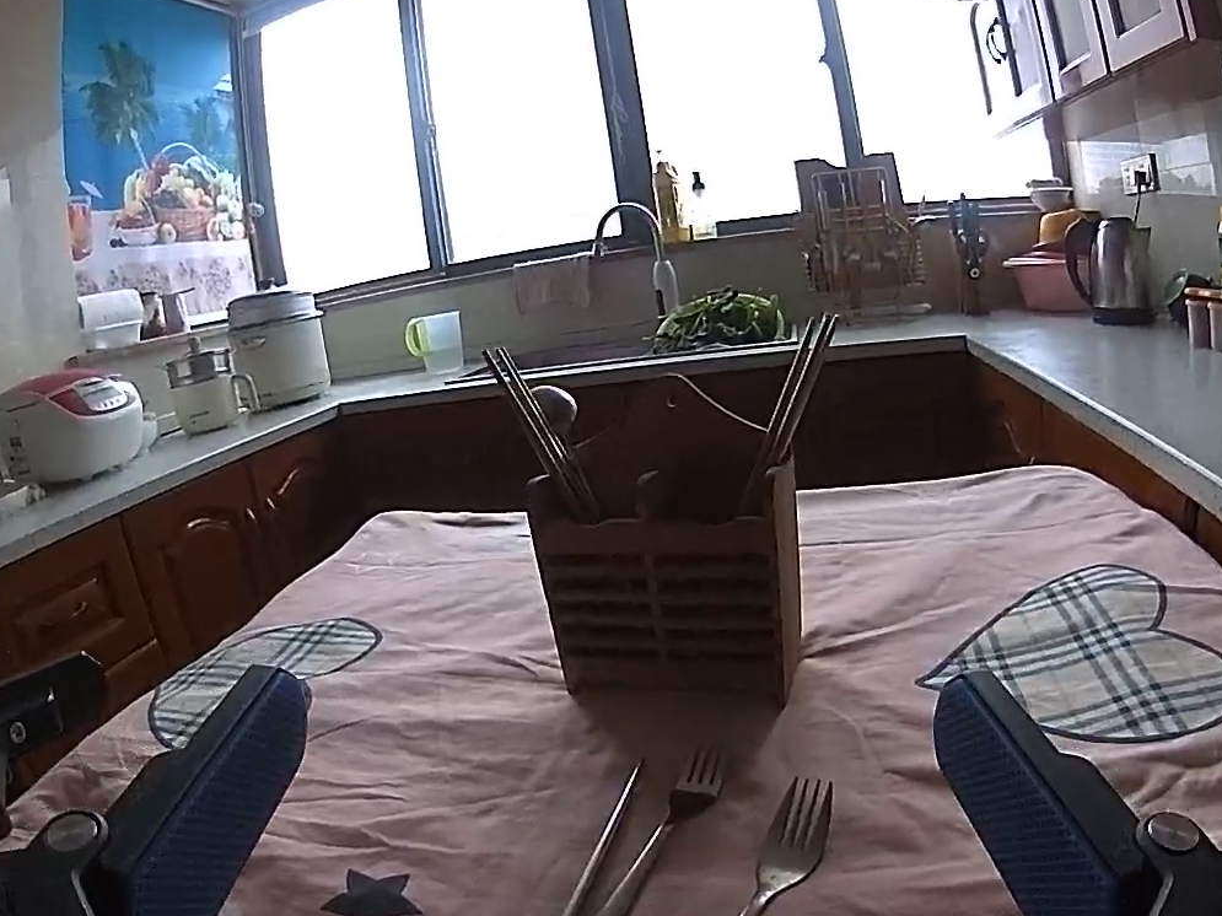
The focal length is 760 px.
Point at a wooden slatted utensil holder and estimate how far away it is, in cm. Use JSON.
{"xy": [663, 598], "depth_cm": 42.2}
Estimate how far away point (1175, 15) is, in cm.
68.4
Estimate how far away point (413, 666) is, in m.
0.506
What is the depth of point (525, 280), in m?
2.109
